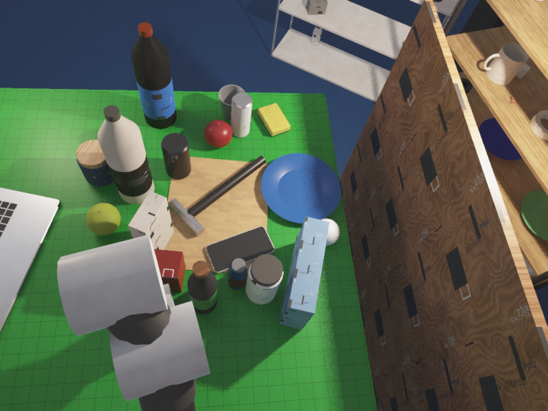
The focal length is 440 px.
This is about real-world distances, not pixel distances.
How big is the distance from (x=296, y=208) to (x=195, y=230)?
0.884 feet

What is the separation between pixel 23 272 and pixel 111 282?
26.10 inches

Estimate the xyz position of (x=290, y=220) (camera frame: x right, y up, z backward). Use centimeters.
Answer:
(4.1, -3.9, -112.7)

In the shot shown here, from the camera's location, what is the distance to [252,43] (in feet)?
8.062

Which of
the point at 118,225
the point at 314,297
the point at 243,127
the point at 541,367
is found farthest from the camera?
the point at 243,127

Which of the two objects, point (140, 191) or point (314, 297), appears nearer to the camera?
point (314, 297)

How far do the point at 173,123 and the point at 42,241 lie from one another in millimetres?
459

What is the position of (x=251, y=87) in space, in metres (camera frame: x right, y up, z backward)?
(-0.116, 0.617, -2.310)

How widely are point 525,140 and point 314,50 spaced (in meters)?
1.364

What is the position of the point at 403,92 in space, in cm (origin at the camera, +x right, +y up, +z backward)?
(36.0, 31.2, -122.6)

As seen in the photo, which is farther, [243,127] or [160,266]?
[243,127]

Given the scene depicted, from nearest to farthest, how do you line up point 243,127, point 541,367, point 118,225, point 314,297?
point 541,367
point 314,297
point 118,225
point 243,127

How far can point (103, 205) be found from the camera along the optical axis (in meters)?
1.036

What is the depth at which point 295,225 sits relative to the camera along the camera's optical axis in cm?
114.3

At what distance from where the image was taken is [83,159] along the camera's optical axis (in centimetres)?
105.1

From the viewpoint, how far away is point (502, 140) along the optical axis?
1.712m

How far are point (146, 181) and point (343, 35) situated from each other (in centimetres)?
144.5

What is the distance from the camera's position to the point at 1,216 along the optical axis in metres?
1.053

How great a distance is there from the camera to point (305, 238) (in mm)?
963

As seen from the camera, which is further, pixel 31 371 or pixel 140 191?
pixel 140 191

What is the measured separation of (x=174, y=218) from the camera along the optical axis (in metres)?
1.112

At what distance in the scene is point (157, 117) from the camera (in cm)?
119.0

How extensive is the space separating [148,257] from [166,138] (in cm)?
64.0
